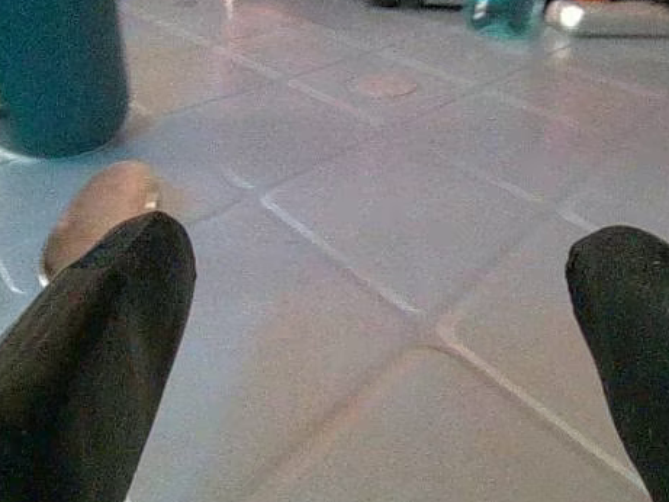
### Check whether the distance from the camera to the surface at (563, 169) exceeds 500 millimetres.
no

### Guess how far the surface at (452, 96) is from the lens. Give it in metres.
approx. 0.373 metres

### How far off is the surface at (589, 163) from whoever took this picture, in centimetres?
approx. 30.1 centimetres

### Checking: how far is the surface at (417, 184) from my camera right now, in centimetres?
approx. 27.6 centimetres

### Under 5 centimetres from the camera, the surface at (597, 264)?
no

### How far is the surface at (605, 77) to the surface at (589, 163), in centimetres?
approx. 15.8 centimetres

